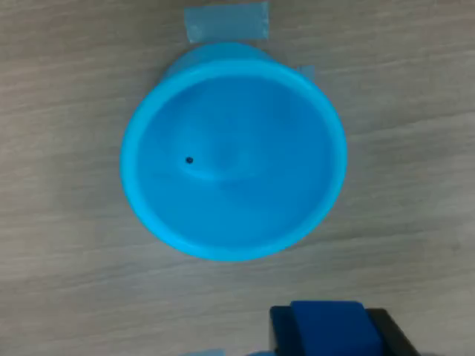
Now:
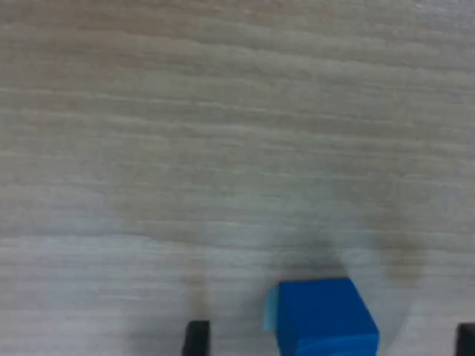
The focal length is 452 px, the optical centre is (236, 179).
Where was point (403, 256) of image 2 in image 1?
out of view
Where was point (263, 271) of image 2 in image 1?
out of view
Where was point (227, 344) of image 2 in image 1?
out of view
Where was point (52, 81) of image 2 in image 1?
[445, 40]
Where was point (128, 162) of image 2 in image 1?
[472, 73]
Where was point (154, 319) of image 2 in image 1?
[474, 159]
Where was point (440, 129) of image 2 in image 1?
out of view
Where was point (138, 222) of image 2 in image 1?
[473, 105]
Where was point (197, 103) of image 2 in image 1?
out of view
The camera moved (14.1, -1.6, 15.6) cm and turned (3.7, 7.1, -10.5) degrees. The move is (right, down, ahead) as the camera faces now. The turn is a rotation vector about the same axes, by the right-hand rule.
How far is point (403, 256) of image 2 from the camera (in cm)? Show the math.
Match in image 1: out of view, so can't triangulate
Depth by eye ≈ 15.5 cm
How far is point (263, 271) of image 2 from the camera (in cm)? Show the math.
Match in image 1: out of view, so can't triangulate
Depth by eye ≈ 15.1 cm
